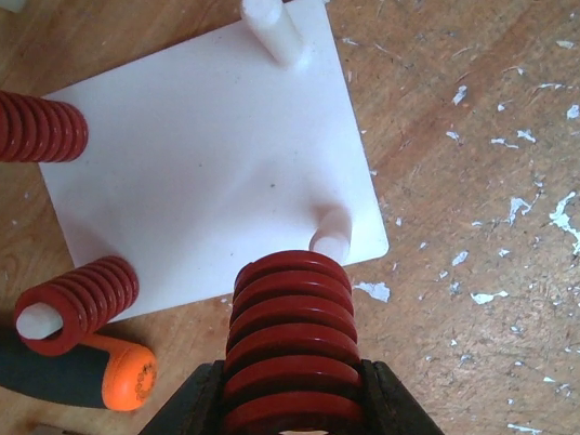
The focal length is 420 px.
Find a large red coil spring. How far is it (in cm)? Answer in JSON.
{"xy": [91, 294], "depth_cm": 18.4}
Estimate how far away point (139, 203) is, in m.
0.210
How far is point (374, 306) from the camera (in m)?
0.214
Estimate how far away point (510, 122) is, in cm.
19.0
